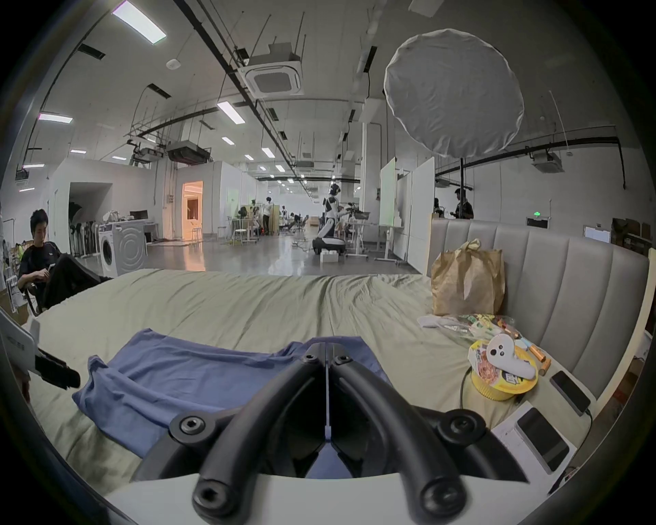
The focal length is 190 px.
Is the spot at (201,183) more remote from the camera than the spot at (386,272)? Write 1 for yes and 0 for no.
1

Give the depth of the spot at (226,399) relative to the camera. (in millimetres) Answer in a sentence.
That's 259 millimeters.

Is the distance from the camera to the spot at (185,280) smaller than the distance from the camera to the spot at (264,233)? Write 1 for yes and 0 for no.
1

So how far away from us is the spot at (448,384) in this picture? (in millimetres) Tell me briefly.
Estimated at 302 millimeters.

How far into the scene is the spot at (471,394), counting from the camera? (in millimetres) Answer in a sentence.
The camera is 260 millimeters from the spot at (471,394).

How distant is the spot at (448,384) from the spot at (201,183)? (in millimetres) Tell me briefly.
About 8086 millimeters apart.

